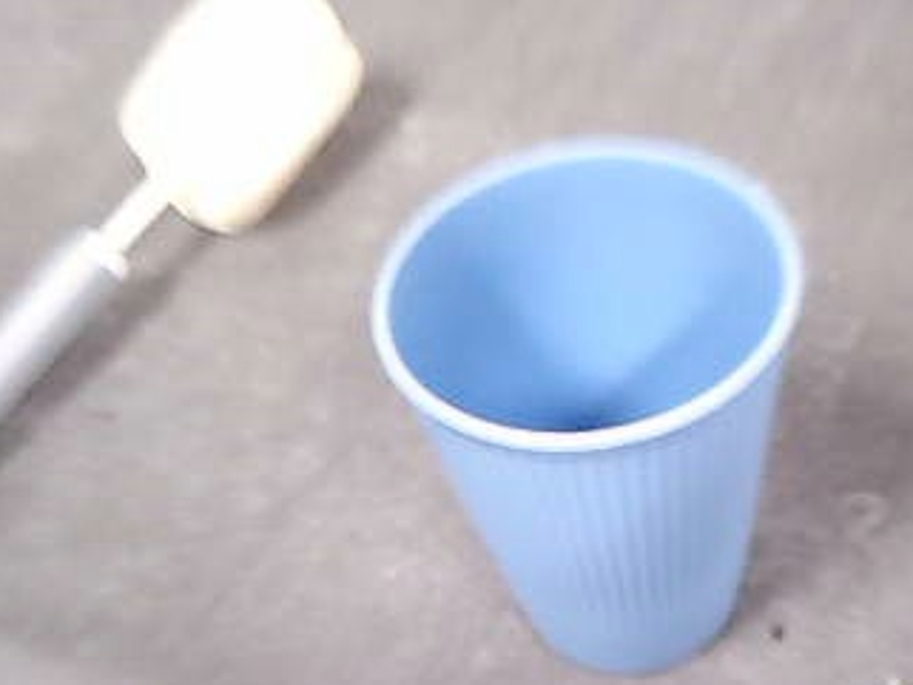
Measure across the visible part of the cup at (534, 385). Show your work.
Actual span ≈ 7.6 cm
Edges: (378, 353), (768, 434)
Apparent span = √((768 - 378)² + (434 - 353)²) = 398 px
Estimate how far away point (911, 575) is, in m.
0.322
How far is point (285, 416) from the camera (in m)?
0.378
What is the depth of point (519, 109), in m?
0.453
